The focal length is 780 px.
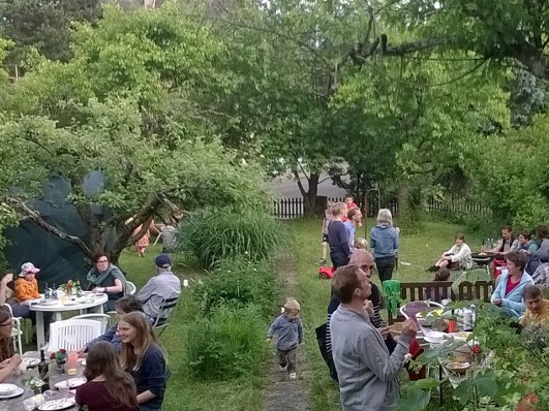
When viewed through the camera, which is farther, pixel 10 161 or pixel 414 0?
pixel 10 161

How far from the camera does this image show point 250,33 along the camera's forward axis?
21501 mm

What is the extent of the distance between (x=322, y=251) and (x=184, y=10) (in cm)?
809

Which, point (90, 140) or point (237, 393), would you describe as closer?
point (237, 393)

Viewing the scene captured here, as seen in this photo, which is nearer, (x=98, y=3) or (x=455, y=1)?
(x=455, y=1)

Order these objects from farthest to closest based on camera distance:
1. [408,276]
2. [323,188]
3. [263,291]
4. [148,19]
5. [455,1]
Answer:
1. [323,188]
2. [148,19]
3. [408,276]
4. [263,291]
5. [455,1]

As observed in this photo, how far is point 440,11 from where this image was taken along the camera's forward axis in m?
5.12

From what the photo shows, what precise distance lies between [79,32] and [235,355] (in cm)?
1481

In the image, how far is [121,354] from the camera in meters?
5.92

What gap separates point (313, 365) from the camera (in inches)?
350

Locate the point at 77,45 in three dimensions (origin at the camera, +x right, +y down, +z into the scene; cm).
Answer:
(-535, -432, 2124)

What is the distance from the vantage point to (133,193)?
39.1 ft

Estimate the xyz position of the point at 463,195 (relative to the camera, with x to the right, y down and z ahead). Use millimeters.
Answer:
(5822, -299, 24064)

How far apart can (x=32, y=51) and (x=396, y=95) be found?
17795 mm

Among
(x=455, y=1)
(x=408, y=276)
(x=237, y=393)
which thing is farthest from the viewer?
(x=408, y=276)

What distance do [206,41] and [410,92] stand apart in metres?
15.4

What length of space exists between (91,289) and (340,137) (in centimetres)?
1285

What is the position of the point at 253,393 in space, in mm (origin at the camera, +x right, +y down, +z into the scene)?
(-211, 1924, 7880)

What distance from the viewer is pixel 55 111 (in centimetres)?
1855

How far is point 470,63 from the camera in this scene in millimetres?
5976

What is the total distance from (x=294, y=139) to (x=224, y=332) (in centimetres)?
1423

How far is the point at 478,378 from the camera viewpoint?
3553 mm

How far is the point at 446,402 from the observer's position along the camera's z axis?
23.9ft
